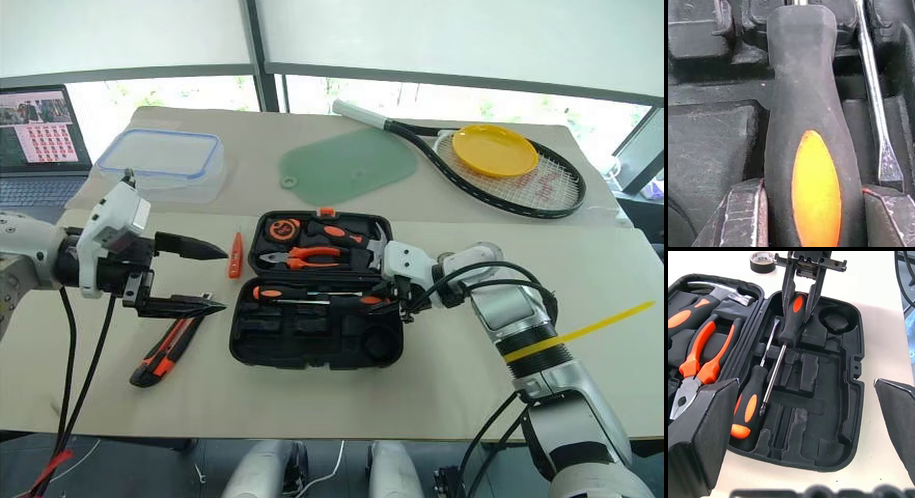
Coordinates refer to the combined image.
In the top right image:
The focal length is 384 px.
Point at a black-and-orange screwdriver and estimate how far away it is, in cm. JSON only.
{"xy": [814, 195], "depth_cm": 8.4}
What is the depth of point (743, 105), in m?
0.115
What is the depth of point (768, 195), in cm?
8.9
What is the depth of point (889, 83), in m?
0.128
